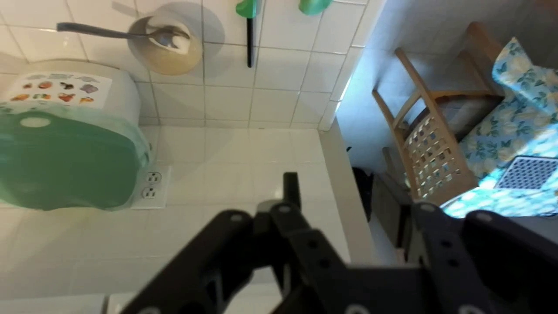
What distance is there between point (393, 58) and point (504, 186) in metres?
0.834

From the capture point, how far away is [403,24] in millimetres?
1528

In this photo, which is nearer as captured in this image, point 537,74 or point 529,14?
point 537,74

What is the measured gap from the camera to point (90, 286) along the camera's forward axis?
54.8cm

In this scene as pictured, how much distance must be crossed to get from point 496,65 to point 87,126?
61.06 inches

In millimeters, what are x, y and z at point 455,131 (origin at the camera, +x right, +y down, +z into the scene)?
(903, -132, 1648)

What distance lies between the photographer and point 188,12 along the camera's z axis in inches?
21.98

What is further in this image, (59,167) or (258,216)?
(59,167)

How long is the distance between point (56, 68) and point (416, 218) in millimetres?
687

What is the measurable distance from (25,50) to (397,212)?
72.0cm

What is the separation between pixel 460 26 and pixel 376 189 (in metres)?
1.760

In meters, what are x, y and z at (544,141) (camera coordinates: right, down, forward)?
(1.075, -0.067, 1.300)

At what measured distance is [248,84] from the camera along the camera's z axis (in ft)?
2.295

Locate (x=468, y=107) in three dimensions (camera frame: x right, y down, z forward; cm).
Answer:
(89.1, -23.8, 151.0)

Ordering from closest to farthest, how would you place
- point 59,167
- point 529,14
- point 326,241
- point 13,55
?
point 326,241, point 59,167, point 13,55, point 529,14

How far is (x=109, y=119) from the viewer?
1.730ft

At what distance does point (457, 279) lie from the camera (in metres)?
0.081

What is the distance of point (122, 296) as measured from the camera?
0.286 metres

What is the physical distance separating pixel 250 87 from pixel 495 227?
64.0 cm

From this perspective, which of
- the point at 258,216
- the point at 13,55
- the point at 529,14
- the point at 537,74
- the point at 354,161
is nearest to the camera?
the point at 258,216

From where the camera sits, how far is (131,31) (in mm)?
540

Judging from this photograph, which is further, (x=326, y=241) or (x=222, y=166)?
(x=222, y=166)

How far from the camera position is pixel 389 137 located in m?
2.215
